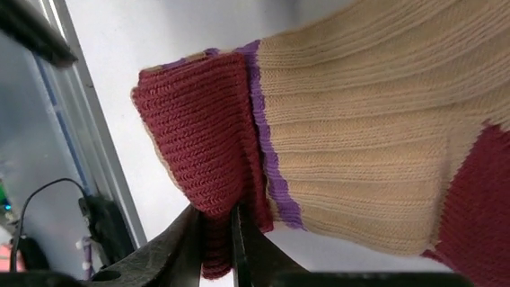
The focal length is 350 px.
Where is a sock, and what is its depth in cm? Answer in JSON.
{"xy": [381, 100], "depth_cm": 10.1}
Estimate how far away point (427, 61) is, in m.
0.09
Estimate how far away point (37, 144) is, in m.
0.41
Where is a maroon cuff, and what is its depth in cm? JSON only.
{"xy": [193, 104], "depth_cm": 12.1}
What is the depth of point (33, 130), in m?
0.40
